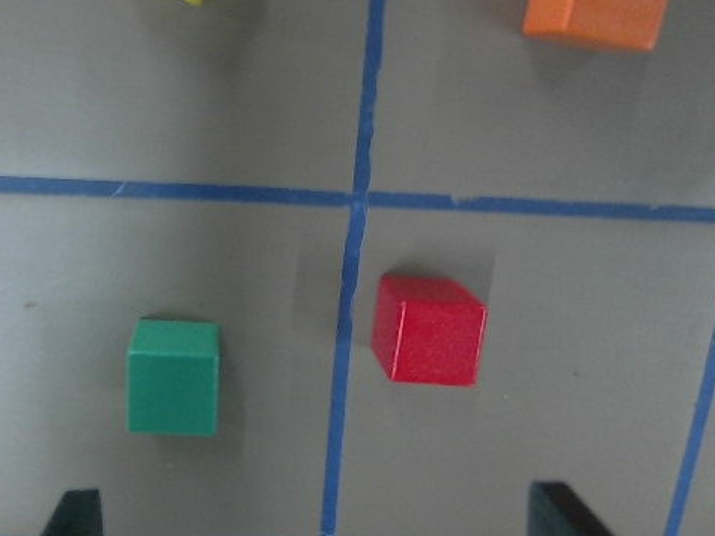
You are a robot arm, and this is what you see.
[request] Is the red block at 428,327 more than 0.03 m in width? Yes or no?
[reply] yes
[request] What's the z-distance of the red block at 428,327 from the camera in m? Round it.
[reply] roughly 0.41 m
